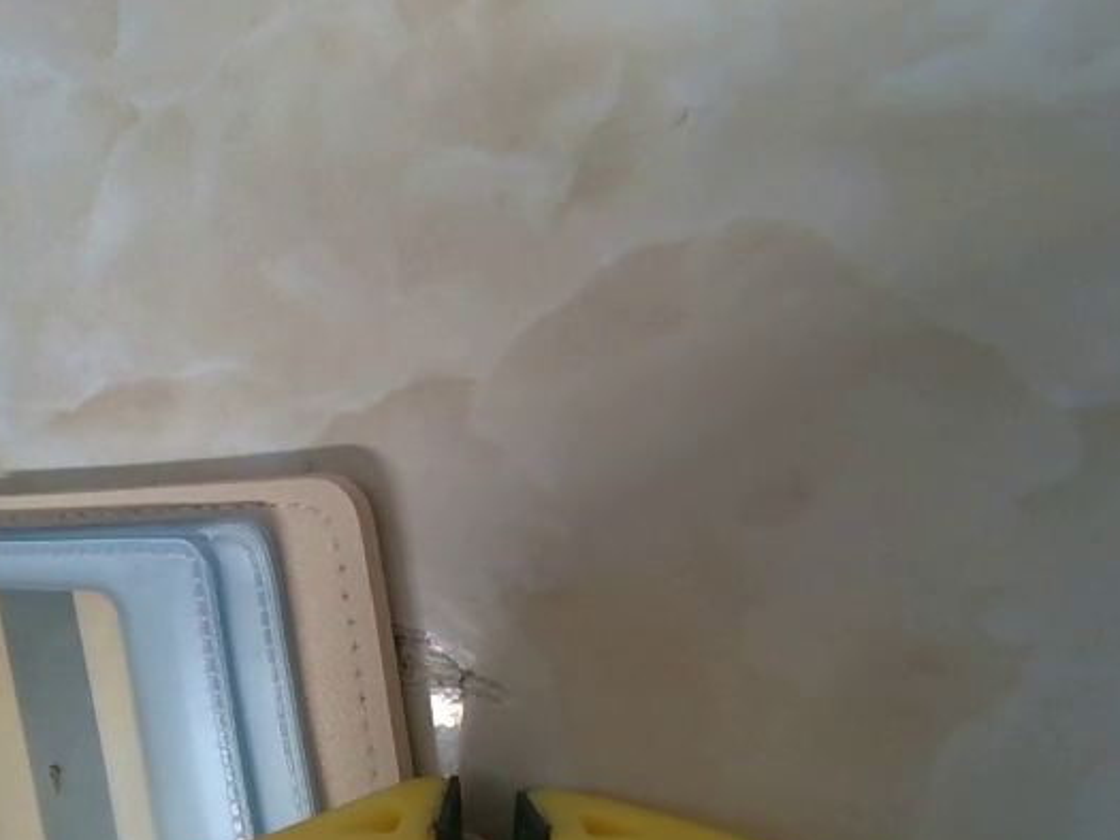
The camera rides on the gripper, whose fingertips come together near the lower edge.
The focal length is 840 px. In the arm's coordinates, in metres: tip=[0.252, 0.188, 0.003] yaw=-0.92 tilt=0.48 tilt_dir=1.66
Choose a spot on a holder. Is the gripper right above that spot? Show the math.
Holder: at (333, 619)
Where the gripper would land: (498, 818)
Gap right in the picture ≈ -0.017 m
Gap up in the picture ≈ 0.023 m
Picture right, in the arm's axes = (cos(yaw), sin(yaw)) = (cos(-0.92), sin(-0.92)) = (0.606, -0.796)
Picture up, in the arm's axes = (-sin(yaw), cos(yaw)) = (0.796, 0.606)
Move = gap right × picture right + gap up × picture up = -0.017 × (0.606, -0.796) + 0.023 × (0.796, 0.606) = (0.008, 0.027) m
Goal = tip + move = (0.252, 0.188) + (0.008, 0.027) = (0.260, 0.215) m
Distance to move = √(0.008² + 0.027²) = 0.028 m
Lined up (within 0.02 m)? 0.028 ≥ 0.02, so no
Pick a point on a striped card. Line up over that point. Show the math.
Striped card: at (3, 772)
Where the gripper would land: (498, 818)
Gap right in the picture ≈ -0.069 m
Gap up in the picture ≈ -0.005 m (as if seen from straight overhead; perspective puts the point's pixel above the landing spot)
Picture right, in the arm's axes = (cos(yaw), sin(yaw)) = (cos(-0.92), sin(-0.92)) = (0.606, -0.796)
Picture up, in the arm's axes = (-sin(yaw), cos(yaw)) = (0.796, 0.606)
Move = gap right × picture right + gap up × picture up = -0.069 × (0.606, -0.796) + (-0.005) × (0.796, 0.606) = (-0.046, 0.052) m
Goal = tip + move = (0.252, 0.188) + (-0.046, 0.052) = (0.206, 0.240) m
Distance to move = √((-0.046)² + 0.052²) = 0.069 m
Lined up before moving (within 0.02 m)? 0.069 ≥ 0.02, so no
